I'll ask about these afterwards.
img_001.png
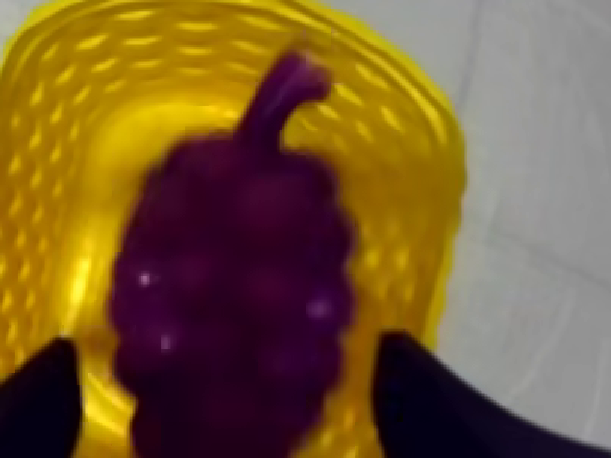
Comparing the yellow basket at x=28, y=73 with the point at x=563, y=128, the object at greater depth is the point at x=563, y=128.
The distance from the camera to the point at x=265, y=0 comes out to 7.7 inches.
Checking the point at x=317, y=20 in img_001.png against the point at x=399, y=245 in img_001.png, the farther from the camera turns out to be the point at x=399, y=245 in img_001.png.
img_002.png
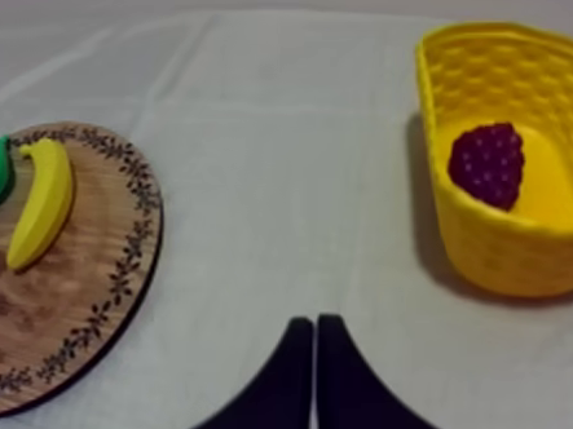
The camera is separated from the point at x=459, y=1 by 21.2 inches.
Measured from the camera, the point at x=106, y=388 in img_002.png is 12.1 inches away.
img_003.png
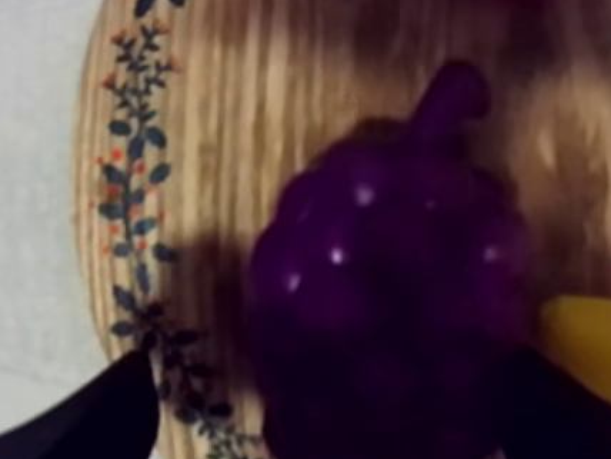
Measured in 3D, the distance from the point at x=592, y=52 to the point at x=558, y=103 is 0.7 inches.
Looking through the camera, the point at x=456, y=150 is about 5.5 inches away.
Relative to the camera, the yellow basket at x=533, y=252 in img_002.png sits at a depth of 10.3 inches.
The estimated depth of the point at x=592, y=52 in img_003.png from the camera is 5.0 inches.
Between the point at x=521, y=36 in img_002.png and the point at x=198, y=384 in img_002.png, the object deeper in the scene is the point at x=521, y=36 in img_002.png.
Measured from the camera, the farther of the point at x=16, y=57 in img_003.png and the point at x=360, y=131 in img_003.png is the point at x=16, y=57 in img_003.png.
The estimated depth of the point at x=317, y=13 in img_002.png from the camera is 22.9 inches.
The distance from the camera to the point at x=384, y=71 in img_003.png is 5.5 inches.
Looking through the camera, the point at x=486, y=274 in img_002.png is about 11.8 inches away.
